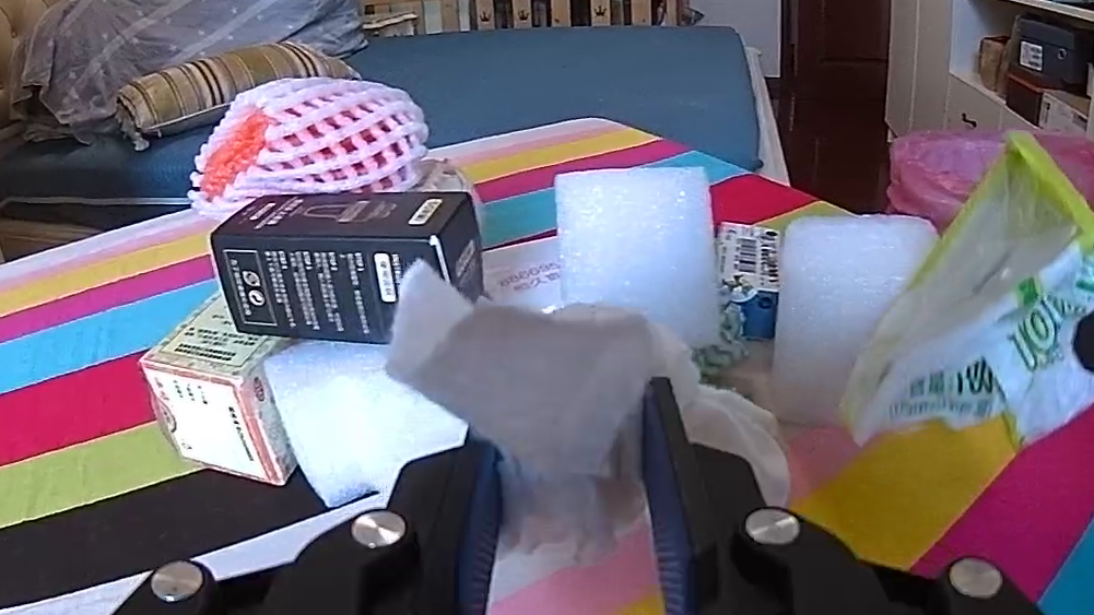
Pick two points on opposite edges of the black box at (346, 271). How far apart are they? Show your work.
Real size ≈ 4.9 cm
Edges: (343, 192), (350, 342)
Size in the image = √((350 − 343)² + (342 − 192)²) = 150 px
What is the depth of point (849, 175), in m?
2.712
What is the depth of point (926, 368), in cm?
14.2
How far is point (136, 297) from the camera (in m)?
0.341
